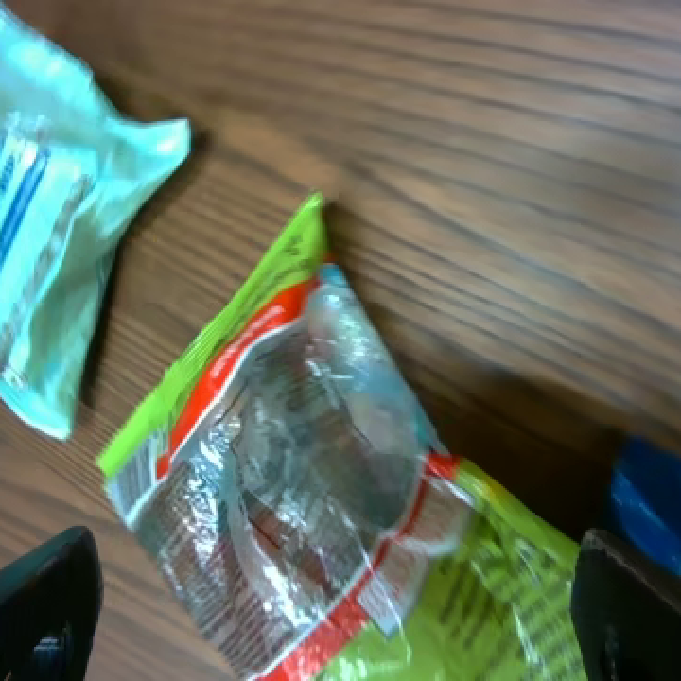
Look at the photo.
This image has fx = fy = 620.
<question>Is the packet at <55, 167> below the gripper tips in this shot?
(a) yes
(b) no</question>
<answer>(b)</answer>
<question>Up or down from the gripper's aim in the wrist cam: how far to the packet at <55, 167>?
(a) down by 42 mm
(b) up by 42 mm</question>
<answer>(b)</answer>
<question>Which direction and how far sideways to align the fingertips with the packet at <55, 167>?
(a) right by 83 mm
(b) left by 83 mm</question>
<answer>(b)</answer>
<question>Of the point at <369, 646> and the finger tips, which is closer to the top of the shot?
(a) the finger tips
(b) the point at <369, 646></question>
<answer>(a)</answer>
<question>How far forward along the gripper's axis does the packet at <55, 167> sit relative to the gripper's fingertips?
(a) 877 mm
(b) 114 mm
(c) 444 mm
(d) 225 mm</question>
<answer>(b)</answer>
